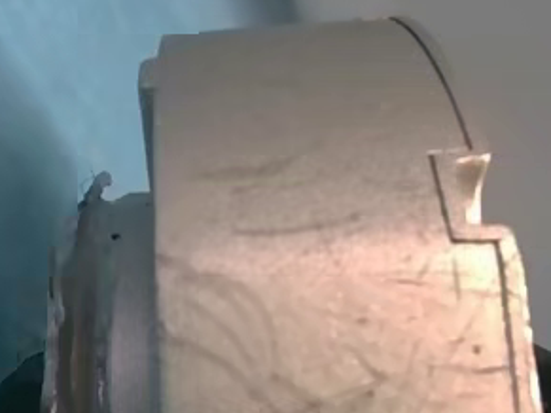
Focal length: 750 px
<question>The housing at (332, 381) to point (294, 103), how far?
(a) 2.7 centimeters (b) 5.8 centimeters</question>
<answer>a</answer>
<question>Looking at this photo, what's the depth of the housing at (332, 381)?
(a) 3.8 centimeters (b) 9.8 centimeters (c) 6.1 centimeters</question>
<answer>c</answer>
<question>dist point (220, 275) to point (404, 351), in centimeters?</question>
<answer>1.6 centimeters</answer>
